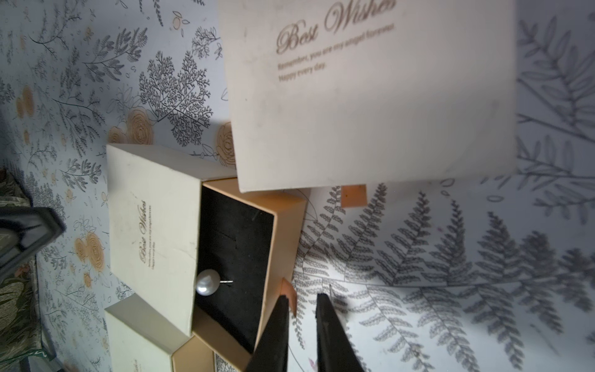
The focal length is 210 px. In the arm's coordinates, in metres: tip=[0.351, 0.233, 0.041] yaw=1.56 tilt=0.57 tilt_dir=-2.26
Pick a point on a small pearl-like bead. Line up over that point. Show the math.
Small pearl-like bead: pixel (207, 279)
Spot straight below the gripper: (322, 278)
Gap right in the picture ≈ -0.061 m
Gap up in the picture ≈ -0.003 m
Picture right, in the arm's axes = (cos(yaw), sin(yaw)) = (cos(1.56), sin(1.56)) = (0.011, 1.000)
Picture up, in the arm's axes = (-sin(yaw), cos(yaw)) = (-1.000, 0.011)
Move = gap right * picture right + gap up * picture up = -0.061 * (0.011, 1.000) + (-0.003) * (-1.000, 0.011) = (0.002, -0.061) m
Target = tip + move = (0.351, 0.233) + (0.002, -0.061) = (0.353, 0.172) m
Length of the move = sqrt(0.002^2 + (-0.061)^2) = 0.061 m
Lined up before moving (within 0.02 m)? 0.061 >= 0.02, so no
